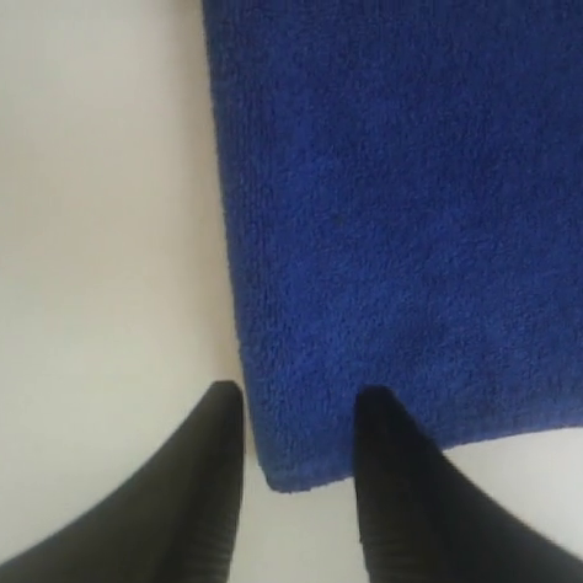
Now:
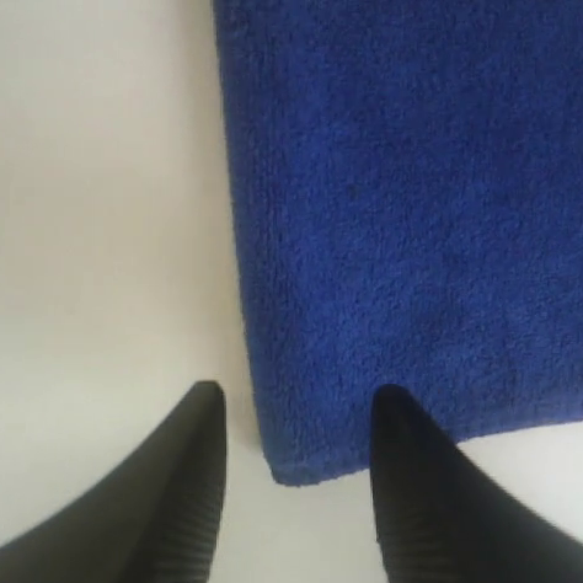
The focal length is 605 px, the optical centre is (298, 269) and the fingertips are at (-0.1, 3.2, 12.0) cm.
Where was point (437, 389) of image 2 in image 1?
[420, 400]
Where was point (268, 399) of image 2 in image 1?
[261, 412]
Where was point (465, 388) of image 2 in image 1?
[447, 399]
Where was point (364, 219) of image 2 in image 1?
[348, 244]
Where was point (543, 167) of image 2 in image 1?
[516, 192]
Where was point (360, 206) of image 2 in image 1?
[345, 232]
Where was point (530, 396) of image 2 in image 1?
[509, 406]
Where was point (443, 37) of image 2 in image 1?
[419, 76]
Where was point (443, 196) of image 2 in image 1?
[422, 221]
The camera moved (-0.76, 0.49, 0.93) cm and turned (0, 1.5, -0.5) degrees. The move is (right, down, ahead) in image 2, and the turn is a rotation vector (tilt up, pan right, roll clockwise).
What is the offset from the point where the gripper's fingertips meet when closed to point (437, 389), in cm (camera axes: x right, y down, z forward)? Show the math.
Same point in image 1: (420, 400)
Lens distortion: small
With the camera's turn undone = (420, 400) rotated by (0, -1.5, 0.5) degrees = (402, 400)
Parallax in x = 402 - 437 = -35 px
Pixels from centre = 402 - 298 = 104 px
Depth = (focal length * move right - pixels from centre * move ahead) / parallax = (605 * (-0.76) - 104 * 0.93) / (-35) = (-459.8 - 96.72) / (-35) = -556.52 / (-35) = 15.9 cm
Right of the camera = (x - centre x) * depth / focal length = (437 - 298) * 15.9 / 605 = 3.7 cm
Down from the camera = (y - centre y) * depth / focal length = (389 - 269) * 15.9 / 605 = 3.2 cm
Offset = (right, down, depth) - fingertips = (3.7, 3.2, 15.9) - (-0.1, 3.2, 12.0) = (3.8, 0.0, 3.9) cm
Between the fingers? no
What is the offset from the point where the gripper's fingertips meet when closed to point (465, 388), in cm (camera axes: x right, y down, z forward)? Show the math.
Same point in image 1: (447, 399)
Lens distortion: small
With the camera's turn undone = (447, 399) rotated by (0, -1.5, 0.5) degrees = (429, 399)
Parallax in x = 429 - 465 = -36 px
Pixels from centre = 429 - 298 = 131 px
Depth = (focal length * move right - pixels from centre * move ahead) / parallax = (605 * (-0.76) - 131 * 0.93) / (-36) = (-459.8 - 121.83) / (-36) = -581.63 / (-36) = 16.2 cm
Right of the camera = (x - centre x) * depth / focal length = (465 - 298) * 16.2 / 605 = 4.5 cm
Down from the camera = (y - centre y) * depth / focal length = (388 - 269) * 16.2 / 605 = 3.2 cm
Offset = (right, down, depth) - fingertips = (4.5, 3.2, 16.2) - (-0.1, 3.2, 12.0) = (4.6, 0.0, 4.2) cm
Between the fingers? no
